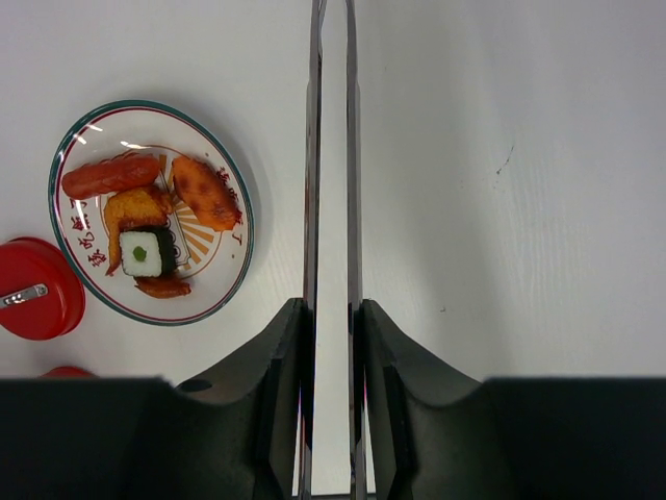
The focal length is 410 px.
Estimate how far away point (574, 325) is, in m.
0.332
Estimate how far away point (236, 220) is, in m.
0.343
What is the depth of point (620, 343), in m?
0.329
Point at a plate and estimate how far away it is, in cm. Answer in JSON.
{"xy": [211, 259], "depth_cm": 37.2}
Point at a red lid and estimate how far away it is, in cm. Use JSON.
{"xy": [31, 260], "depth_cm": 39.2}
